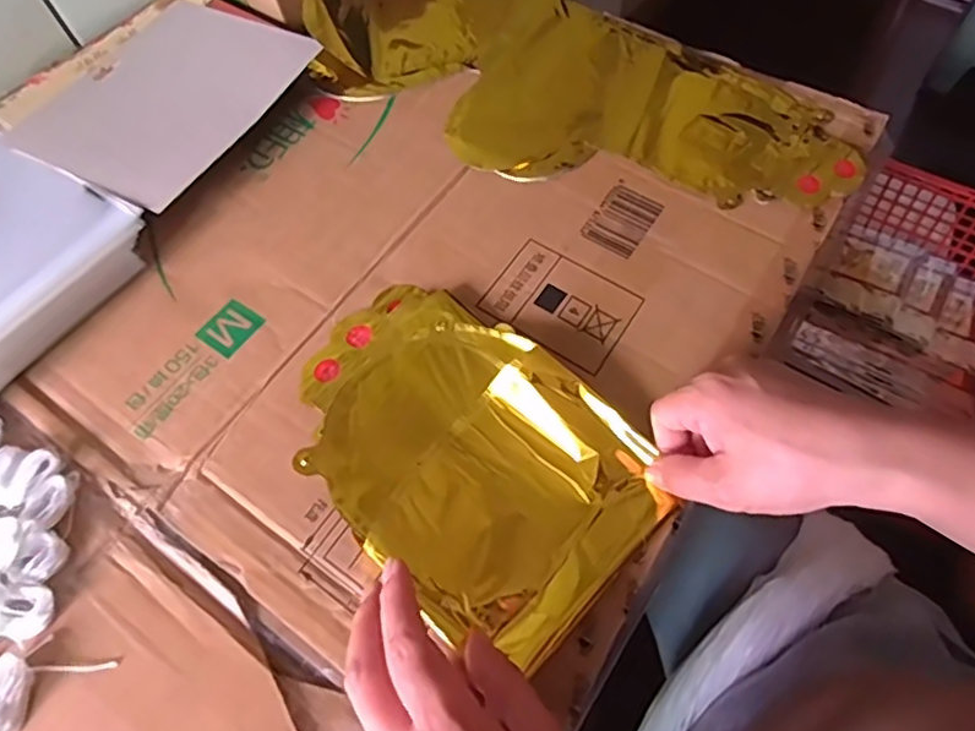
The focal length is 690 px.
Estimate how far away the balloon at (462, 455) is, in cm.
39.3
